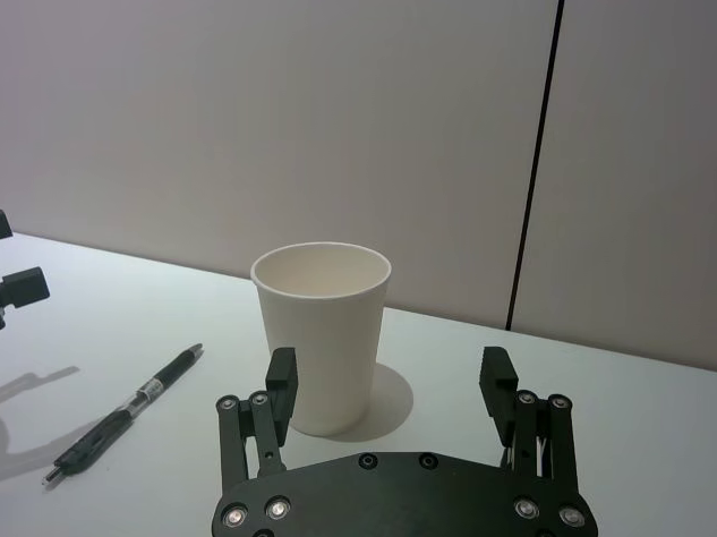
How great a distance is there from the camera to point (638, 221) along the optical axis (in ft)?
1.150

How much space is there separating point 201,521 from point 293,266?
16.0cm

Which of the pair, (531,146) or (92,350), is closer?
(531,146)

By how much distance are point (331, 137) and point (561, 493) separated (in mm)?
370

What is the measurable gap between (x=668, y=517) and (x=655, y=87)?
279 millimetres

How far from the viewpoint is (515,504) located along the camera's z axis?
0.103 m

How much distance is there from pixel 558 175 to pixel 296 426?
281mm

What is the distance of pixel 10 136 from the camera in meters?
0.586

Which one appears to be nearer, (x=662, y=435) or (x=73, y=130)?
(x=662, y=435)

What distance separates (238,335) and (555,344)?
0.291 m

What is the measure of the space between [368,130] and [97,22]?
1.055 feet

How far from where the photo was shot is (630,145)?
0.333 m

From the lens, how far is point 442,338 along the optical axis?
41.4 centimetres

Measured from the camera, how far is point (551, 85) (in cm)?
33.7

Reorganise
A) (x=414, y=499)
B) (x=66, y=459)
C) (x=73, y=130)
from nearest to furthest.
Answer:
(x=414, y=499)
(x=66, y=459)
(x=73, y=130)

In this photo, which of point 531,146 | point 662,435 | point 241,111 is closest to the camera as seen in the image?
point 662,435

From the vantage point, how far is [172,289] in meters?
0.500

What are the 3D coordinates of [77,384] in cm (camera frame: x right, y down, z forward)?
(-21.9, 9.0, 34.5)

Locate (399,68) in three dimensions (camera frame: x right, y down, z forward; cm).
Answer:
(3.4, -16.9, 37.4)

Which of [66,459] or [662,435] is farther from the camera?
[662,435]

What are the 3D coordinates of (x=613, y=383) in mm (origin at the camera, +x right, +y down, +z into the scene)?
(204, 92, 353)

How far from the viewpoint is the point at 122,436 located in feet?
0.968

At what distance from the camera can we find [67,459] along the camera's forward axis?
0.867 ft
